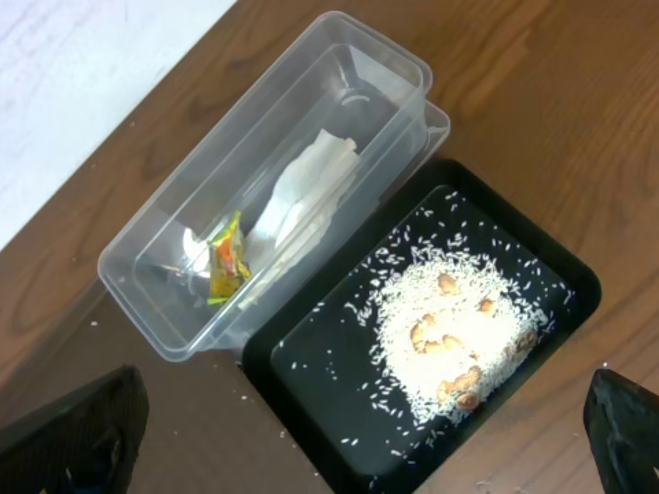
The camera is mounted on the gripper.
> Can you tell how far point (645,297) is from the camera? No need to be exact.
35 cm
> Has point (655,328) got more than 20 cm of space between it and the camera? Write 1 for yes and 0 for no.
1
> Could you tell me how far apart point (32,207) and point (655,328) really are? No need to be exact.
69 cm
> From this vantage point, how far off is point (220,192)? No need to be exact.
45 cm
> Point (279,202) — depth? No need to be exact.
46 cm
